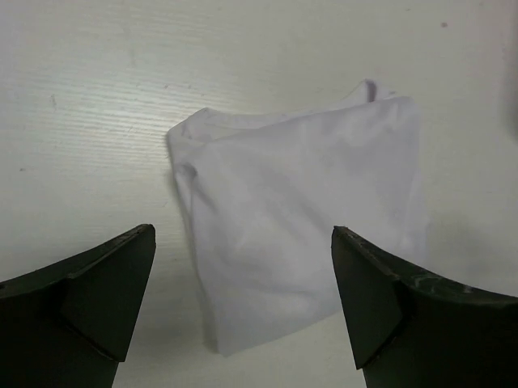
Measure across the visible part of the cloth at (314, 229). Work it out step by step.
True size ≈ 19.5 cm
Edge pixels: (289, 113), (333, 313)
Size in the image = √((333 − 289)² + (313 − 113)²) = 205 px
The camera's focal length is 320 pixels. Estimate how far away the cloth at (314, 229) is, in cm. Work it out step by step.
Distance from the camera = focal length × true size / size in the image = 320 × 19.5 / 205 = 30.4 cm
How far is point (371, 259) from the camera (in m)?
0.100
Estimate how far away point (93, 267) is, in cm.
9.5
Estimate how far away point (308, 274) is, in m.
0.297
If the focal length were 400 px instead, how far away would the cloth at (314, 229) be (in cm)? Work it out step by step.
Distance from the camera = focal length × true size / size in the image = 400 × 19.5 / 205 = 38.0 cm
